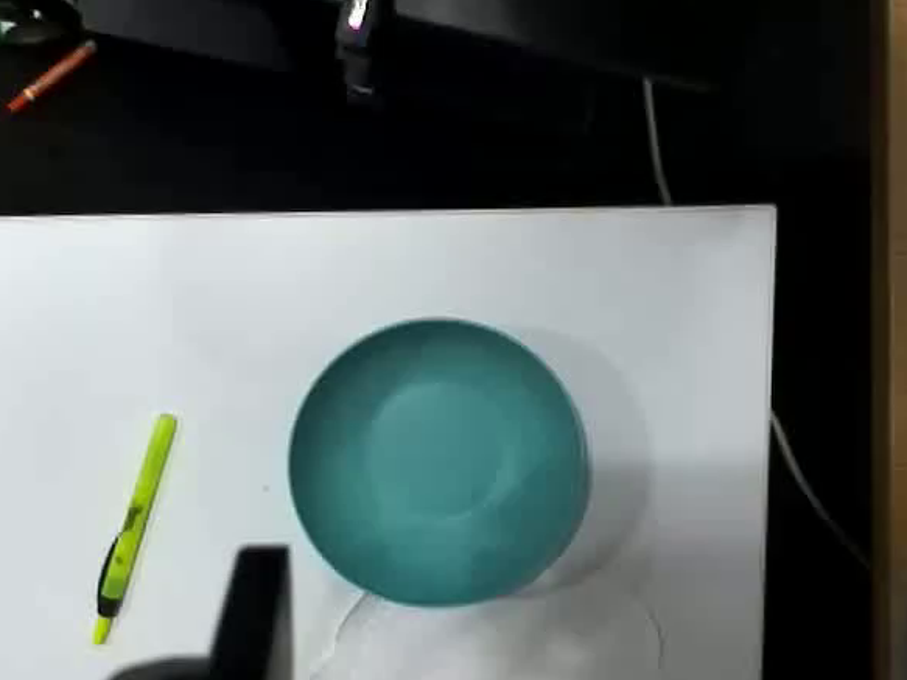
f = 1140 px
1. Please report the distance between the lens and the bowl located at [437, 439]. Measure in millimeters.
731 mm from the camera.
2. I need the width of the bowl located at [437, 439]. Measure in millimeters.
Roughly 181 mm.
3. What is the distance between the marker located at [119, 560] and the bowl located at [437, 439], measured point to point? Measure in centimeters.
I'd say 21.9 cm.
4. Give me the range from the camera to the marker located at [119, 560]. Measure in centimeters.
Its depth is about 73.2 cm.
